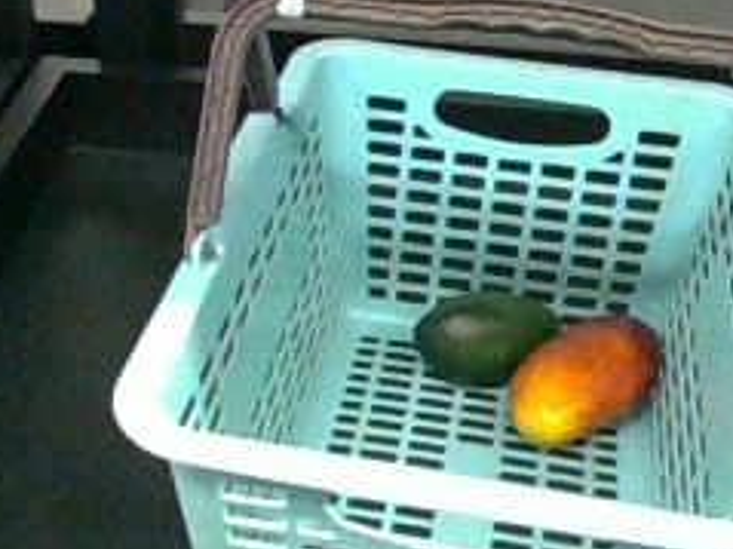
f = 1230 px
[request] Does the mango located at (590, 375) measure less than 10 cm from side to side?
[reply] yes
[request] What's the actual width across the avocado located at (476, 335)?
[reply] roughly 5.8 cm
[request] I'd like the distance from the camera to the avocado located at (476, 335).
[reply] roughly 75.9 cm
